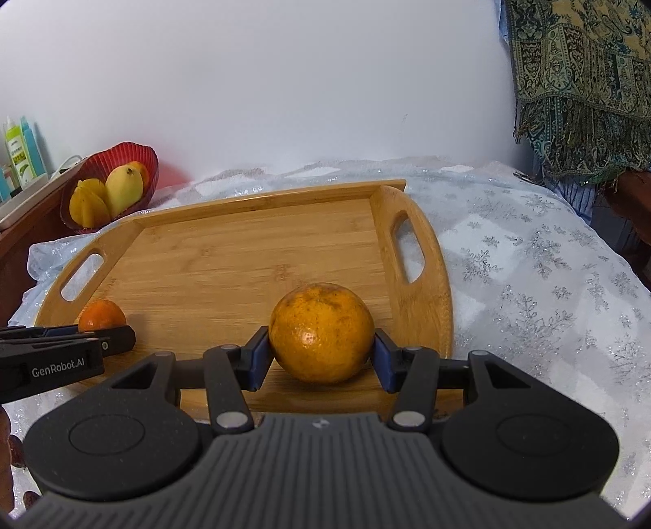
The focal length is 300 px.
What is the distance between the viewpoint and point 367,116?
0.522 metres

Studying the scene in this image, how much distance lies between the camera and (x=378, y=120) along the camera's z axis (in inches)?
20.68

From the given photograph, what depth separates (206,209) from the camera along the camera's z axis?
1.139 ft

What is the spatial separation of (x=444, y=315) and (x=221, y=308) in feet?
0.521

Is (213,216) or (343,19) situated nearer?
(213,216)

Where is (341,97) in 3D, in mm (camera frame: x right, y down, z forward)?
(34, -299, 503)

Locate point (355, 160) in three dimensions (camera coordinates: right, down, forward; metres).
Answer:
(0.064, -0.193, 0.562)

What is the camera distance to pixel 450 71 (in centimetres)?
45.2

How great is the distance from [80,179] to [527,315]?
2.382ft

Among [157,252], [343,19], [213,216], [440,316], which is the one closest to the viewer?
[440,316]

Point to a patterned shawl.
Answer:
(578, 81)

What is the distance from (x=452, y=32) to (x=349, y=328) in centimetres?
57.6

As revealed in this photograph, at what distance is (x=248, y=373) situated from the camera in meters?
0.096

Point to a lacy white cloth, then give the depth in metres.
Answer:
(529, 264), 0.225 metres

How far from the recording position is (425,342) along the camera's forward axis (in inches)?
6.08

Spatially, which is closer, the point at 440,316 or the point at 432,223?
the point at 440,316

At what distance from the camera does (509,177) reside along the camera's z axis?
402mm

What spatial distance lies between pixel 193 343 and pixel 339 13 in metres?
0.546

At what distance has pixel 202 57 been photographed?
44.8 centimetres
